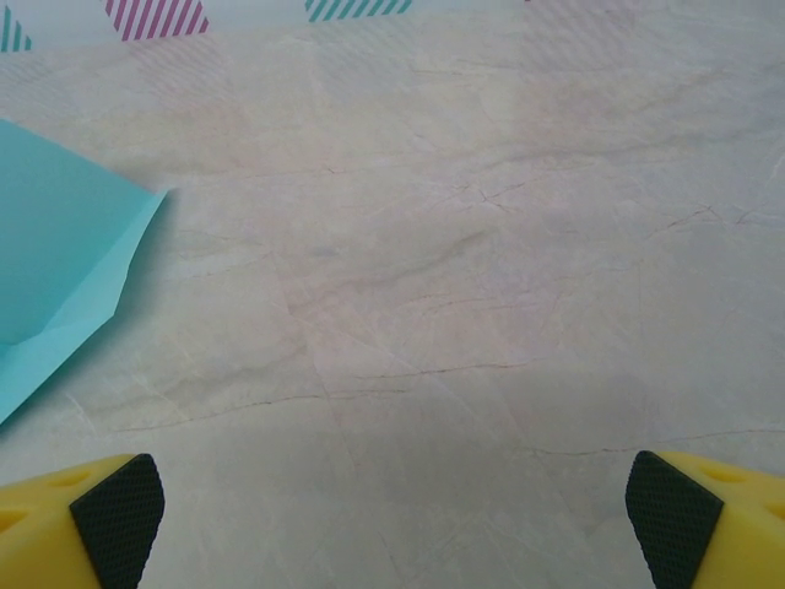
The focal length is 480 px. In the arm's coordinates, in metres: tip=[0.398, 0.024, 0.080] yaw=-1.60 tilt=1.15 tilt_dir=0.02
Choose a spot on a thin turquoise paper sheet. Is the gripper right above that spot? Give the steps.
Thin turquoise paper sheet: at (75, 220)
Where the gripper would land: (421, 554)
Error right in the image ≈ -0.162 m
Error up in the image ≈ 0.149 m
Image right, in the arm's axes = (cos(yaw), sin(yaw)) = (cos(-1.60), sin(-1.60)) = (-0.029, -1.000)
Image up, in the arm's axes = (-sin(yaw), cos(yaw)) = (1.000, -0.029)
Move = error right × image right + error up × image up = -0.162 × (-0.029, -1.000) + 0.149 × (1.000, -0.029) = (0.154, 0.158) m
Target = tip + move = (0.398, 0.024) + (0.154, 0.158) = (0.552, 0.182) m
Distance to move = √(0.154² + 0.158²) = 0.221 m
Lined up (within 0.02 m)? 0.221 ≥ 0.02, so no
